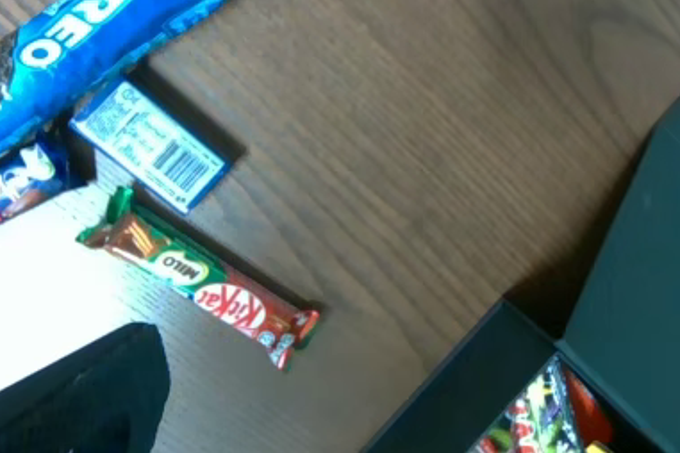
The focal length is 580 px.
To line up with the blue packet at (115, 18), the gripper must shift left.
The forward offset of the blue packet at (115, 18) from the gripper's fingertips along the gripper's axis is 216 mm.
